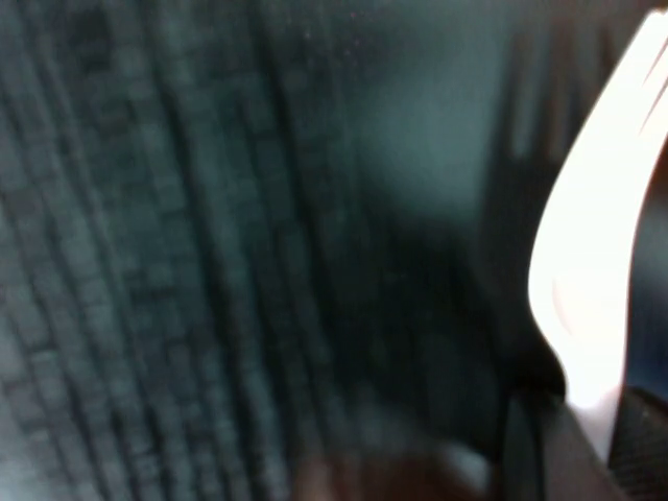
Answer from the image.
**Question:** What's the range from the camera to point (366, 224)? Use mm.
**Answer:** 94

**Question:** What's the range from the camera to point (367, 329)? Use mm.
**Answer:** 100

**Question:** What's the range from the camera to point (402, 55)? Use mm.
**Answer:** 86

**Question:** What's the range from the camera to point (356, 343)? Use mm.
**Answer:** 101

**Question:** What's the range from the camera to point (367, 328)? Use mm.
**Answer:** 100

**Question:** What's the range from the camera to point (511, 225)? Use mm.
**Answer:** 100

